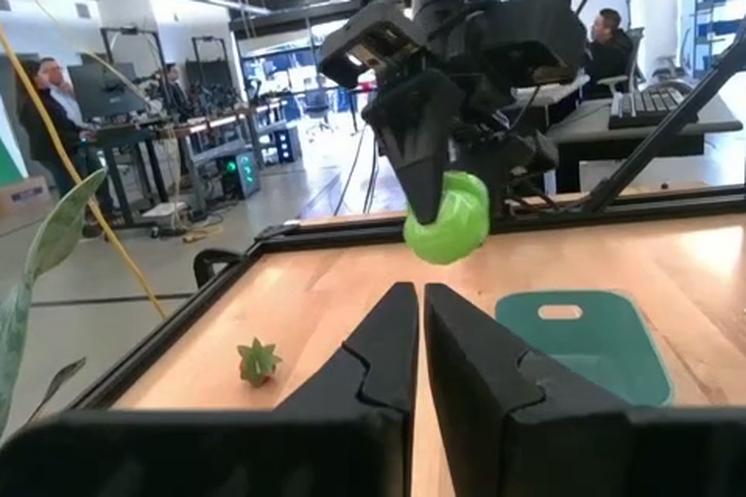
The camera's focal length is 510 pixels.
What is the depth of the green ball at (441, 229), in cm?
28.7
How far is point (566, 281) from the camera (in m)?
0.56
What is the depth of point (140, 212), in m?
4.57
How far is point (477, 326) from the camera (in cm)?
8.3
